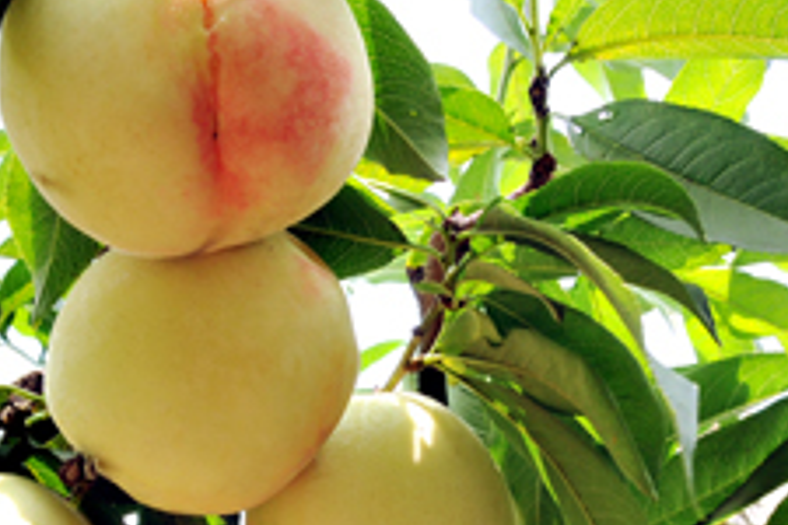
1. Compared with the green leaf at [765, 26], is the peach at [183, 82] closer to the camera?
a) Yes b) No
a)
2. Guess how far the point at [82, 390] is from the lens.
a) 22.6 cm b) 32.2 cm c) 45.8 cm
c)
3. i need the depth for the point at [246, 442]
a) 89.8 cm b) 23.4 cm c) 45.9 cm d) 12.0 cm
c)
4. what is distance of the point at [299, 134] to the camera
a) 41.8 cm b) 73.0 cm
a)
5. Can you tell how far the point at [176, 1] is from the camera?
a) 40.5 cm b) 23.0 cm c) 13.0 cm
a)
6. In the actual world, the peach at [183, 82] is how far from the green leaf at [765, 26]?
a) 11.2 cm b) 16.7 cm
b)
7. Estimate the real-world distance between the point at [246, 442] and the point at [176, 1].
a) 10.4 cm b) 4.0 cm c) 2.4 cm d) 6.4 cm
a)
